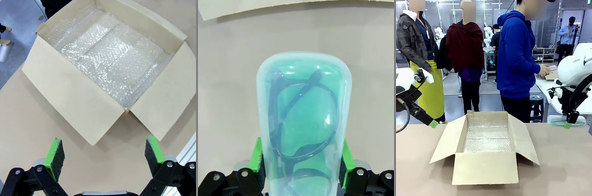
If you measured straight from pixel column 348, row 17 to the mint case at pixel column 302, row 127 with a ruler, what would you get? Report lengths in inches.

8.3

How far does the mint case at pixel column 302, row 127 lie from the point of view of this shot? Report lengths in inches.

4.6

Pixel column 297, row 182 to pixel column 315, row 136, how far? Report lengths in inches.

1.6

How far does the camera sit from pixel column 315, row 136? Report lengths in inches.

4.7

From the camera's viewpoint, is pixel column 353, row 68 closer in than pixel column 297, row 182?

nope

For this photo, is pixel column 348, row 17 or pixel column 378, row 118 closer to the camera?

pixel column 348, row 17

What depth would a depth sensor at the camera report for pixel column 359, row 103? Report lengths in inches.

12.0

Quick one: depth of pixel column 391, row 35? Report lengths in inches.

10.4

